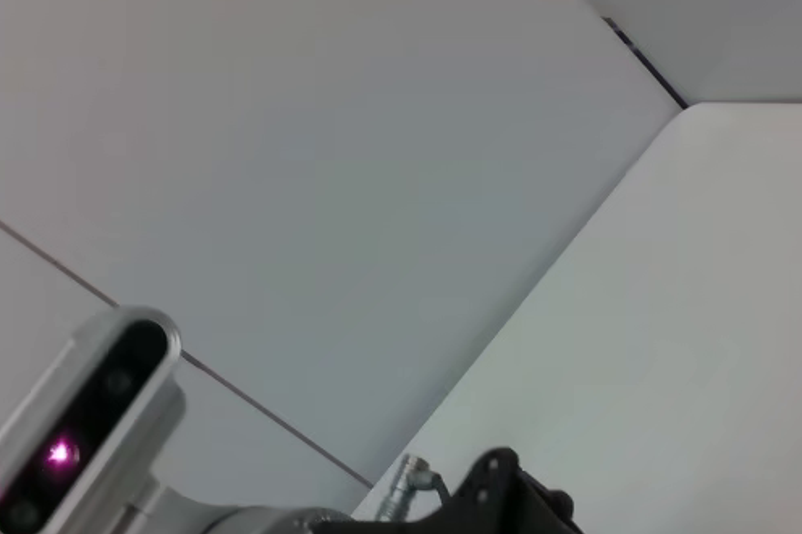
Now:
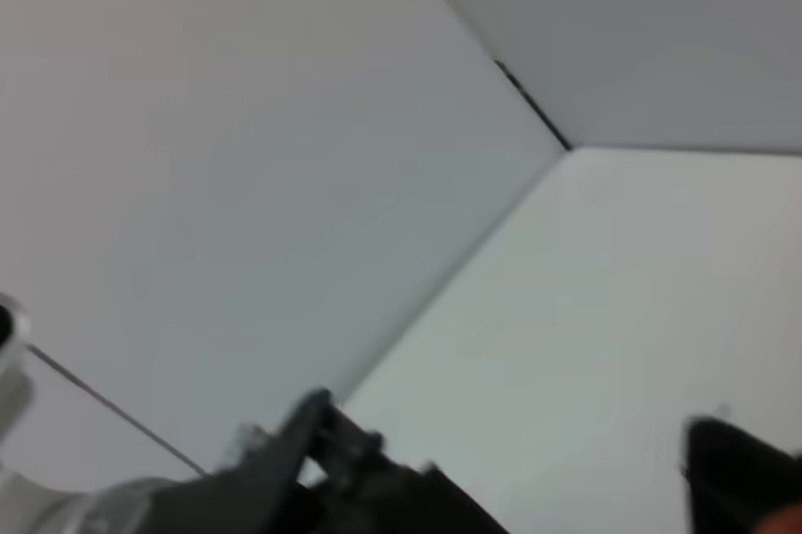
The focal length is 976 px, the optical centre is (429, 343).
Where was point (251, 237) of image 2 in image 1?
[361, 216]
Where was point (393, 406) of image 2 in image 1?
[511, 382]
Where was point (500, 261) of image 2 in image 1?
[616, 228]
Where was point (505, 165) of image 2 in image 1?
[617, 127]
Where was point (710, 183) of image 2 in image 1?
out of view
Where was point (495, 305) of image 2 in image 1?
[613, 274]
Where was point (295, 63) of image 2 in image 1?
[398, 37]
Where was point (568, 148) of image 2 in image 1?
[683, 104]
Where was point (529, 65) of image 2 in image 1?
[641, 20]
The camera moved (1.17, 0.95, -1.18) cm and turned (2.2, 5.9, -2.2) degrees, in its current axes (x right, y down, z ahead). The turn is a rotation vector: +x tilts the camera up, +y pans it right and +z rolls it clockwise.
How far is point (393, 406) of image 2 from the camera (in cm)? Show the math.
In image 1: (511, 382)
Lens distortion: small
With the camera's turn undone = (511, 382) rotated by (-2.2, -5.9, 2.2) degrees = (408, 421)
Shift in x = 408 - 393 = 15 px
Pixels from centre = 408 - 429 = -21 px
Depth = (focal length * move right - pixels from centre * move ahead) / shift = (976 * 1.17 - (-21) * (-1.18)) / 15 = (1141.92 - 24.78) / 15 = 1117.14 / 15 = 74.5 cm
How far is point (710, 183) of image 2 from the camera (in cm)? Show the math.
In image 1: out of view, so can't triangulate
Estimated depth ~ 66.5 cm
